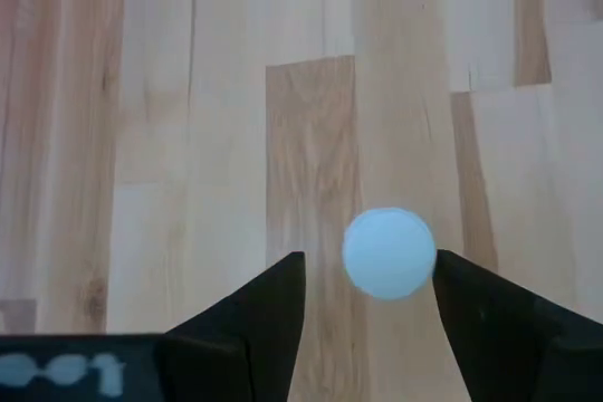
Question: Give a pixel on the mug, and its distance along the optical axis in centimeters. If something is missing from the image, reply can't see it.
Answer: can't see it

